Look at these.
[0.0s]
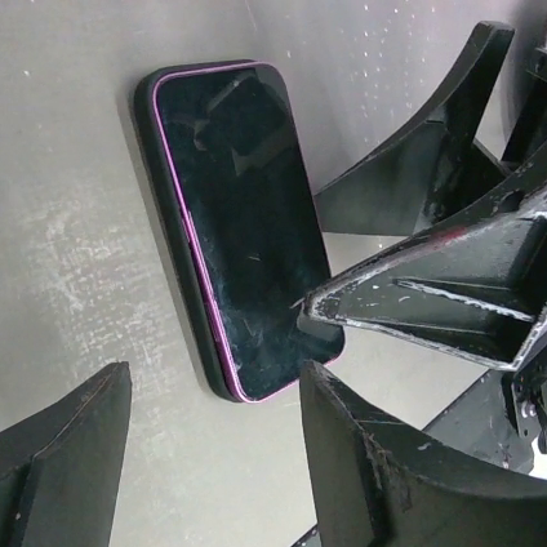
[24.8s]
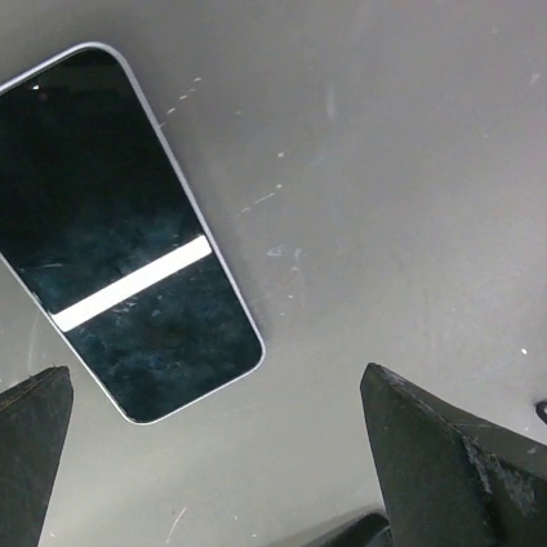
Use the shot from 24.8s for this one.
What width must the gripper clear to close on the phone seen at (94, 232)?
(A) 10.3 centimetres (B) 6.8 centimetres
B
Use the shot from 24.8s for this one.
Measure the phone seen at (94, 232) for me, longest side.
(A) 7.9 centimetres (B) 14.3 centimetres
B
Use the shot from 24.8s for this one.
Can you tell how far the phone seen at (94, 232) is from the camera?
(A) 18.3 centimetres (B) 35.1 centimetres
A
